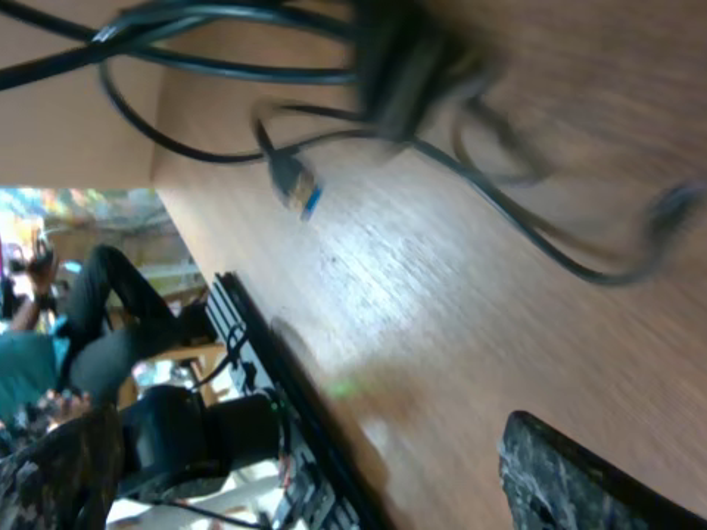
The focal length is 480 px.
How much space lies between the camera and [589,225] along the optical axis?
0.25 meters

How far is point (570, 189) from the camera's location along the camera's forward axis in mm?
256

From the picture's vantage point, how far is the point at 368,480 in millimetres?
400

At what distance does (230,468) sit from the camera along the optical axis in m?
0.40

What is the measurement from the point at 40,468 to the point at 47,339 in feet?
6.51

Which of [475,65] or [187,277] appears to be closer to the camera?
[475,65]

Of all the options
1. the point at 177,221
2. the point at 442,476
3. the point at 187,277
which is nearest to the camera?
the point at 442,476

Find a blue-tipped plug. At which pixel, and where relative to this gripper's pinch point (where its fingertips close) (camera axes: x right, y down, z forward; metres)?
(301,193), offset (-0.042, -0.102, 0.356)

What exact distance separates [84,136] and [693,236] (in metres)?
0.80

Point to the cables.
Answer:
[292,74]

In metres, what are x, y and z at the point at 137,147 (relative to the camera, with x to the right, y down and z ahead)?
(-0.371, -0.201, 0.790)

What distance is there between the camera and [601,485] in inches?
2.69

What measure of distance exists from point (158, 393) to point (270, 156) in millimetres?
255

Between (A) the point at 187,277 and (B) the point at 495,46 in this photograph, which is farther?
(A) the point at 187,277

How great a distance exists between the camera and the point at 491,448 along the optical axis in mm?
304

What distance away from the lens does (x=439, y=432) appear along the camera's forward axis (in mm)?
337

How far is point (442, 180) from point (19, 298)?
2219 millimetres

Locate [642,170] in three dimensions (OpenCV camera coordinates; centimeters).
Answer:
(13.2, -4.4, 22.9)

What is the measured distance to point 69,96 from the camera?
68.5 cm
